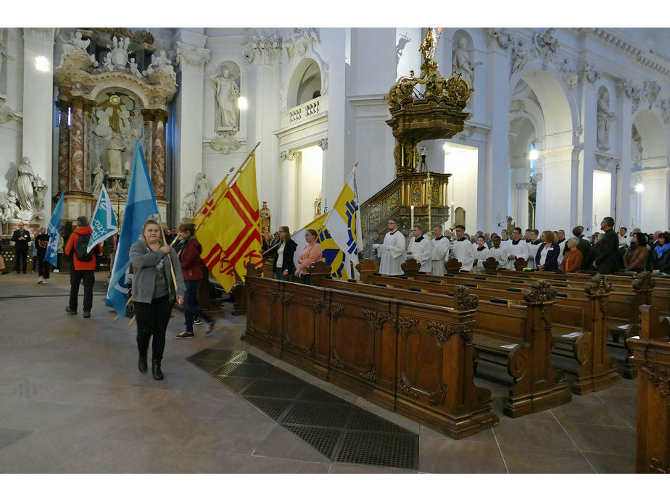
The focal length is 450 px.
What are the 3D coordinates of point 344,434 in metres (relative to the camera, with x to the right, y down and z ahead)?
(0.07, 1.36, 3.30)

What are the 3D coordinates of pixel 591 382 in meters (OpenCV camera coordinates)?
(2.51, 1.29, 4.37)

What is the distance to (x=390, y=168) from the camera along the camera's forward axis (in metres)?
13.0

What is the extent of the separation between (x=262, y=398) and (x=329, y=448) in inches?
44.6

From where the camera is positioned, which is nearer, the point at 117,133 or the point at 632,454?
the point at 632,454

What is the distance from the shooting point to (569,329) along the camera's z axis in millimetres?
4695

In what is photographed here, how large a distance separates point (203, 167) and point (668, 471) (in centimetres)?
1938

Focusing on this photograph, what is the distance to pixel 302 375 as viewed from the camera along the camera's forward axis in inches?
186

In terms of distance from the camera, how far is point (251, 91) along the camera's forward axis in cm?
1903

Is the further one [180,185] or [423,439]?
[180,185]

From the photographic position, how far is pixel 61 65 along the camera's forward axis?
54.8 feet

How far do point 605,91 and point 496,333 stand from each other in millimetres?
21373

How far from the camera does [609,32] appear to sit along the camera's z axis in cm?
1952

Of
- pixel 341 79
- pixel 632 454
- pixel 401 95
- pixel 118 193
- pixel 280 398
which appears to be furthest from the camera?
pixel 118 193

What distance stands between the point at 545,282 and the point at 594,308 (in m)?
0.99

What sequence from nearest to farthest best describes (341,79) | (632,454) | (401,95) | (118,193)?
(632,454) < (401,95) < (341,79) < (118,193)

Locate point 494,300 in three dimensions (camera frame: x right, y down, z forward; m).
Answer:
(1.61, 0.51, 4.52)

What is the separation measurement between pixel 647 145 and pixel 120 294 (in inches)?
1164

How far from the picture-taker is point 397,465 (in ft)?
9.43

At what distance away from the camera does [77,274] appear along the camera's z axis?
24.3 feet

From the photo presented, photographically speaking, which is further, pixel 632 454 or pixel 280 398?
pixel 280 398

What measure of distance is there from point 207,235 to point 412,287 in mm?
3072

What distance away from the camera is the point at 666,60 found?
24172mm
